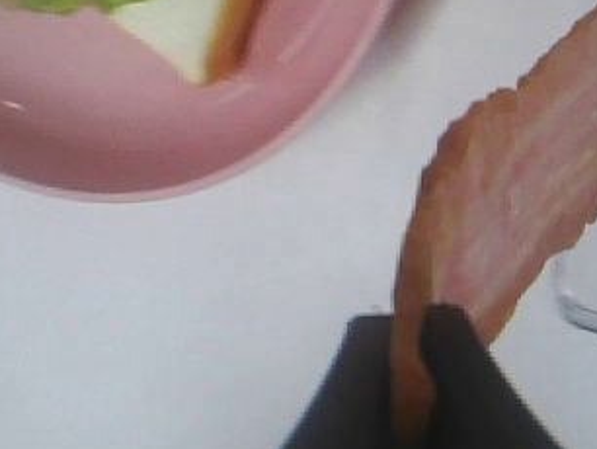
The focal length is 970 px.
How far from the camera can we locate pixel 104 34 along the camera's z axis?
29.1 centimetres

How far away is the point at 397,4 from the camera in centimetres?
26.4

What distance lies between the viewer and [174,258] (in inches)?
12.56

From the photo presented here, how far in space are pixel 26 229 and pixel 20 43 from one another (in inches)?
2.57

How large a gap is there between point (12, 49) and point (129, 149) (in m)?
0.05

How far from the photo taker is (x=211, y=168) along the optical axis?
26.9 cm

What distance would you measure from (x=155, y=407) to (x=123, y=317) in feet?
0.11

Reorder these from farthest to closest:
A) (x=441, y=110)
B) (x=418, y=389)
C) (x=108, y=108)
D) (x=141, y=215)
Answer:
(x=141, y=215) > (x=108, y=108) > (x=441, y=110) > (x=418, y=389)

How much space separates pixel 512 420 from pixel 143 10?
19.8 centimetres

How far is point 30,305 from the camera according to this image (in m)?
0.35

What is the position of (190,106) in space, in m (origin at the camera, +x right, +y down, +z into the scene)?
(-0.031, -0.034, 0.286)

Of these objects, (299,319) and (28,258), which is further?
(28,258)

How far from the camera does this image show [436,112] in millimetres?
271

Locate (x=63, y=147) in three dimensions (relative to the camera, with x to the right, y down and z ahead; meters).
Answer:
(-0.069, -0.023, 0.296)

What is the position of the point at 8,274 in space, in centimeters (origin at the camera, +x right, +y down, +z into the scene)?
(-9.7, 1.6, 34.4)

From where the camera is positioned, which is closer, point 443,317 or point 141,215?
point 443,317

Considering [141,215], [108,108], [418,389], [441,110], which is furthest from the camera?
[141,215]

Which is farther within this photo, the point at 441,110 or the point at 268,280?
the point at 268,280

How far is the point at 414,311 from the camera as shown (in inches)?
4.55

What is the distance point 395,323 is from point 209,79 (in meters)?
0.17

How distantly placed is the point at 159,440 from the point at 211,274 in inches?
2.65

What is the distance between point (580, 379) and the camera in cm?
28.5

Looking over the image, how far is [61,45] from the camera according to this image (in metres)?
0.30
